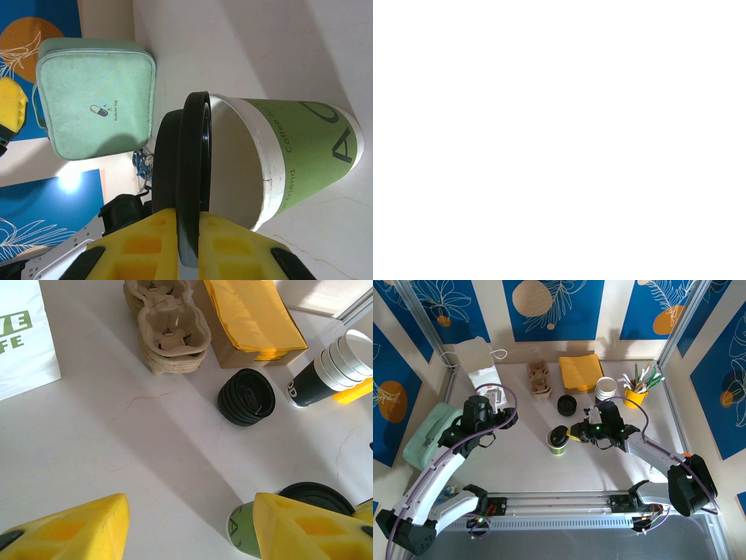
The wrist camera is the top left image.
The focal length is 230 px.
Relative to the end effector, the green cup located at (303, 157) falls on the right.
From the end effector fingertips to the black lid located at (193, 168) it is 1 inch.
